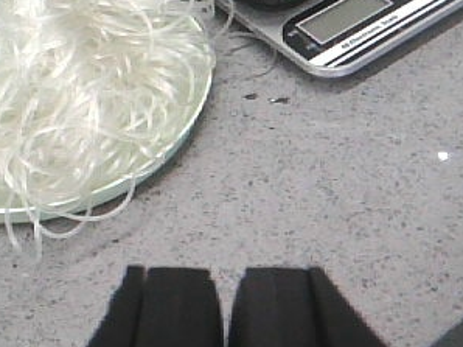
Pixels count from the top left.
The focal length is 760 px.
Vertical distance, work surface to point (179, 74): 1.3 inches
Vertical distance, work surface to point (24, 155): 1.8 inches
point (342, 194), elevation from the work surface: 0.0 inches
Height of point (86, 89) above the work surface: 2.3 inches
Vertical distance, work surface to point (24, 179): 1.5 inches
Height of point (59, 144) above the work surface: 1.8 inches
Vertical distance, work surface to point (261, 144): 0.0 inches
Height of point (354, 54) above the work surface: 0.8 inches
